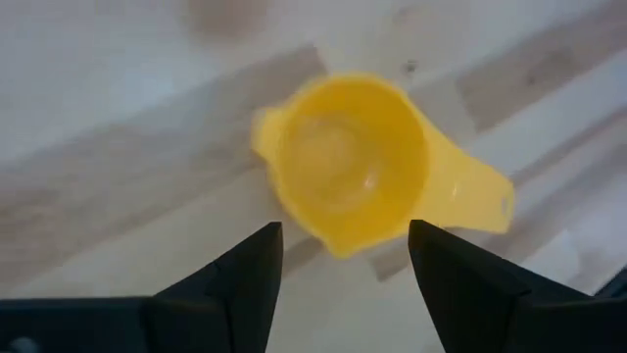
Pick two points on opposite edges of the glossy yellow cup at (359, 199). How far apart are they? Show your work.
Actual size ≈ 7.1 cm
Endpoints: (323, 243), (426, 118)
Size in pixels = √((426 − 323)² + (243 − 118)²) = 162 px
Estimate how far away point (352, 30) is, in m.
0.17
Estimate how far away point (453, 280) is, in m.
0.08
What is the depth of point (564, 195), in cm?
22.1
